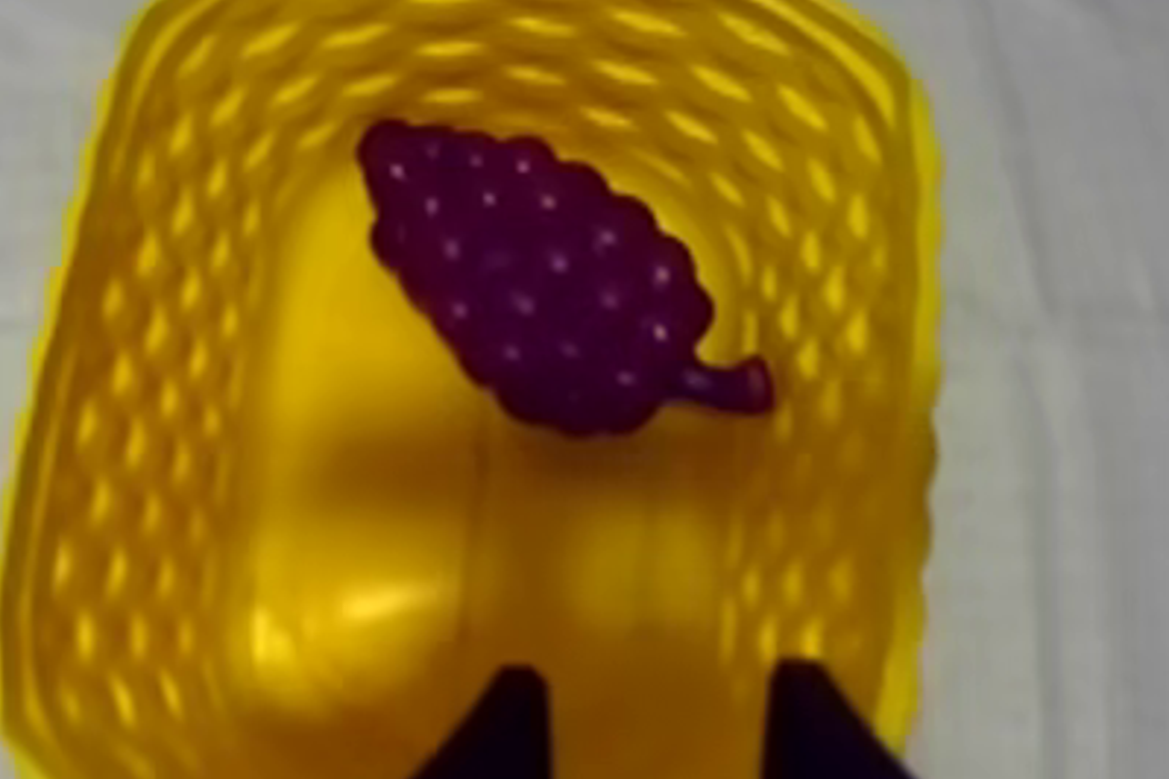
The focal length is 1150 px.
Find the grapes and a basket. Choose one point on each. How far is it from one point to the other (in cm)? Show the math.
Grapes: at (534, 273), depth ≈ 29.0 cm
Basket: at (156, 478), depth ≈ 24.5 cm
Gap across the image ≈ 9.9 cm
Depth gap = 29.0 - 24.5 = 4.5 cm
Distance = sqrt(gap across the image^2 + depth gap^2) = sqrt(9.9^2 + 4.5^2) = 10.9 cm
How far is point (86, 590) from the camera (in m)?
0.212
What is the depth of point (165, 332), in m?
0.246
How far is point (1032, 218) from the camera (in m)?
0.357
